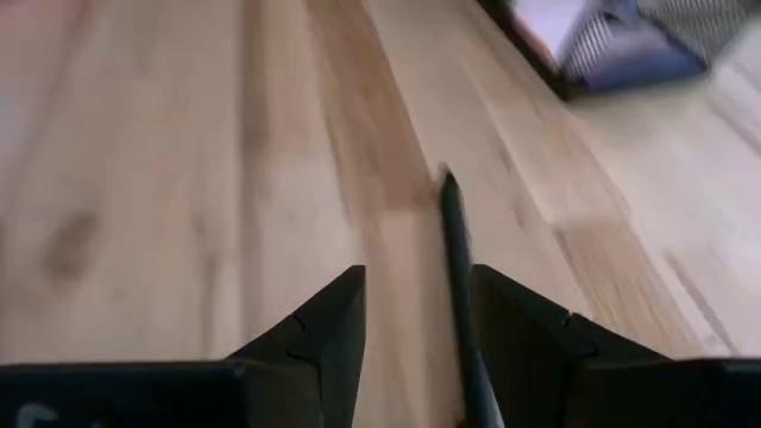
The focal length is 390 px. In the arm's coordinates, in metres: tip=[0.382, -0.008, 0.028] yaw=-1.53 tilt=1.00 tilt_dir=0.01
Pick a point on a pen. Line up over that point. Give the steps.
Pen: pixel (458, 313)
Where the gripper would land: (414, 330)
Offset right in the picture ≈ 0.017 m
Offset up in the picture ≈ 0.006 m
Picture right, in the arm's axes = (cos(yaw), sin(yaw)) = (cos(-1.53), sin(-1.53)) = (0.041, -0.999)
Picture up, in the arm's axes = (-sin(yaw), cos(yaw)) = (0.999, 0.041)
Move = offset right · picture right + offset up · picture up = 0.017 · (0.041, -0.999) + 0.006 · (0.999, 0.041) = (0.007, -0.017) m
New position = tip + move = (0.382, -0.008) + (0.007, -0.017) = (0.389, -0.025) m
Distance to move = √(0.007² + (-0.017)²) = 0.018 m
Lined up before moving (within 0.02 m)? 0.018 < 0.02, so yes
